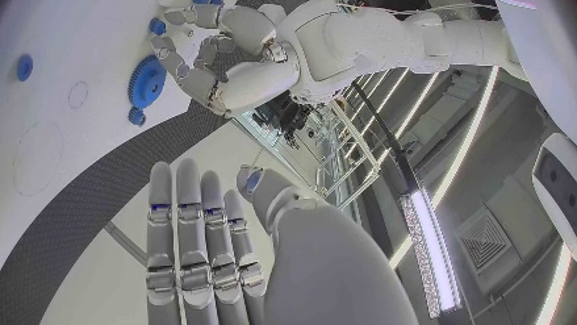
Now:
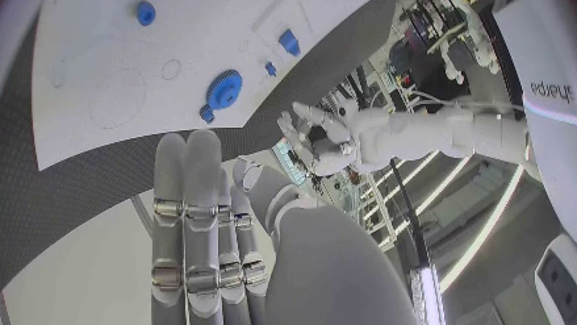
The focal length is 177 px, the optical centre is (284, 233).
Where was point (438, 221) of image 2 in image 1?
[419, 140]
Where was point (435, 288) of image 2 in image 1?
[428, 207]
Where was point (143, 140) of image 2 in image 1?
[81, 178]
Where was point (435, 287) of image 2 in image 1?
[428, 206]
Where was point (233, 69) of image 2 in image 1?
[148, 55]
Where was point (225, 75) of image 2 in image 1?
[142, 67]
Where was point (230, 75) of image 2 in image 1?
[147, 64]
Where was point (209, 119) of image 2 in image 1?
[140, 120]
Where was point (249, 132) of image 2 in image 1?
[195, 114]
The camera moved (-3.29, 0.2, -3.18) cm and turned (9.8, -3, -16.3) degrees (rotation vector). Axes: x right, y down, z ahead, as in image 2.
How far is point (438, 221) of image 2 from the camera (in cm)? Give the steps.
In image 1: (419, 140)
Lens distortion: too large to triangulate
Depth by eye ≈ 224.4 cm
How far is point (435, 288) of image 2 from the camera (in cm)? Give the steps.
In image 1: (428, 207)
Lens distortion: too large to triangulate
Depth by eye ≈ 48.3 cm
